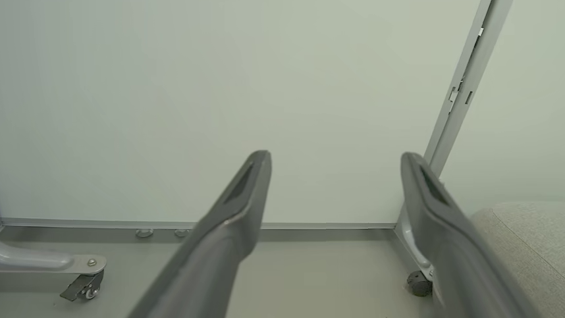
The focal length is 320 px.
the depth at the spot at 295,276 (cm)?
76.3 cm.
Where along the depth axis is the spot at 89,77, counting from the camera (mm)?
590 mm.
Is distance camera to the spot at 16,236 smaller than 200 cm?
Yes.
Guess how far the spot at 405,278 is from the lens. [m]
0.801 m.
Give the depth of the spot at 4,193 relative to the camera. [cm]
67.0 cm.
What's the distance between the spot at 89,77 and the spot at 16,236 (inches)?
15.5 in.
